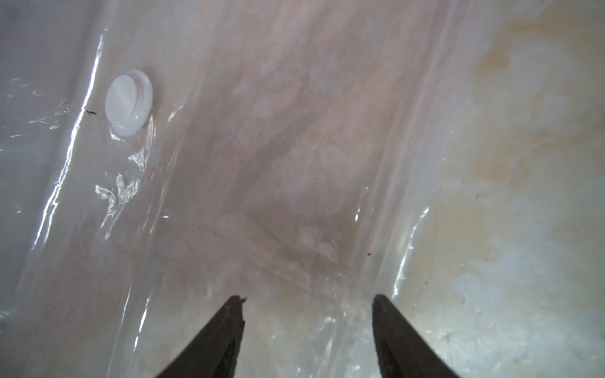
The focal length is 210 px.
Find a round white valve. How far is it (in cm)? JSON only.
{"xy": [129, 96], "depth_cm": 19.7}
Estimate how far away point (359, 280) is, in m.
0.13
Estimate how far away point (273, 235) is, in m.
0.15
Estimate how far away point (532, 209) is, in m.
0.11
